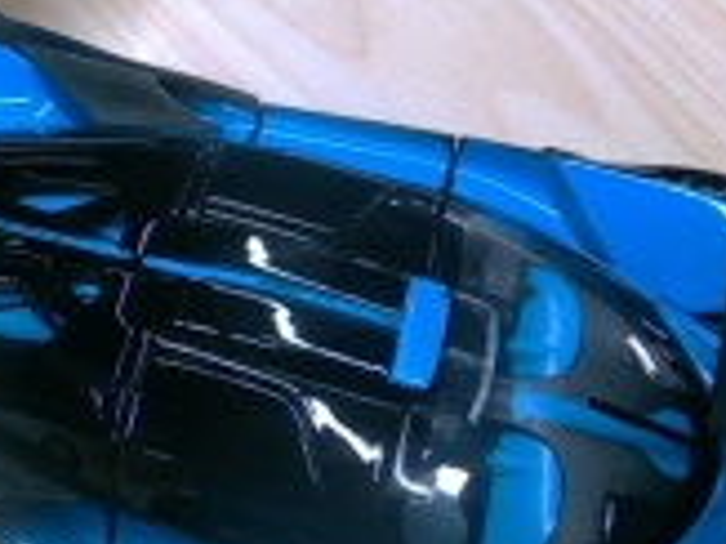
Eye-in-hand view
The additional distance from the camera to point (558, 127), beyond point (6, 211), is forty-eight millimetres.
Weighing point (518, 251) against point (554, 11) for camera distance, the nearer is point (518, 251).
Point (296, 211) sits one hundred two millimetres from the camera.
